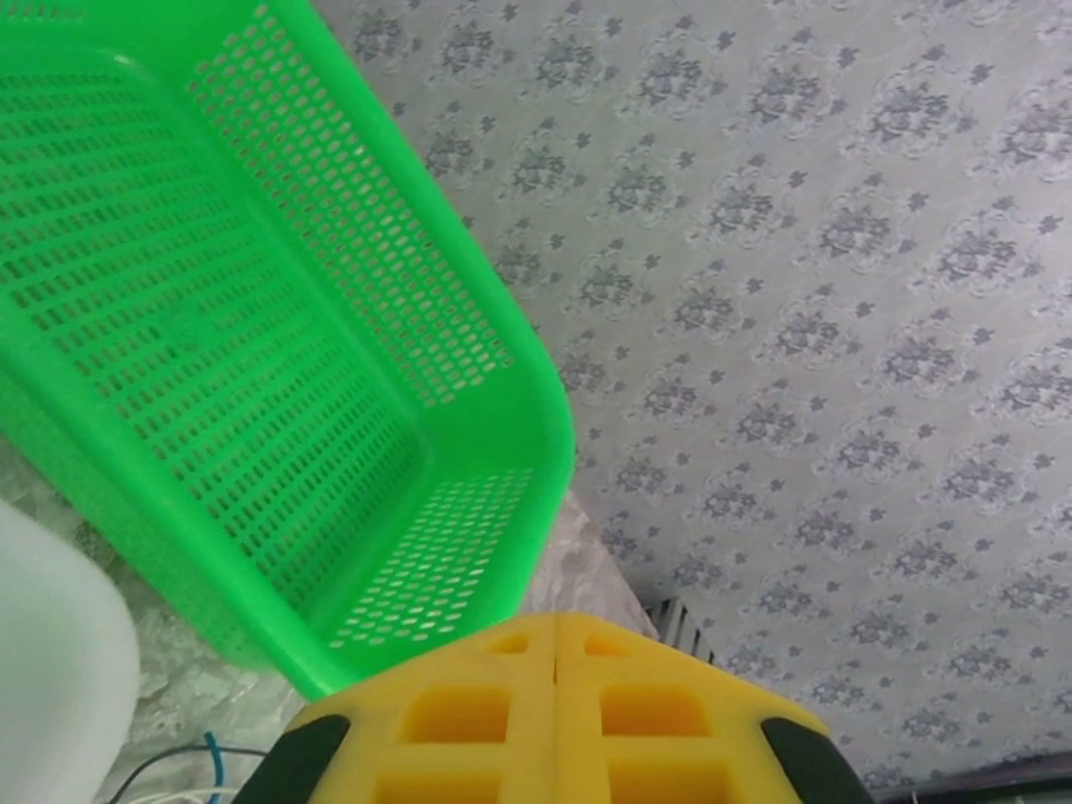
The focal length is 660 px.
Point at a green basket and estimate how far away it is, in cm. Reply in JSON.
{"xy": [273, 369], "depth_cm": 36.0}
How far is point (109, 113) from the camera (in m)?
0.341
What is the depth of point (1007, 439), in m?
0.519
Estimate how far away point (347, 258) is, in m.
0.407
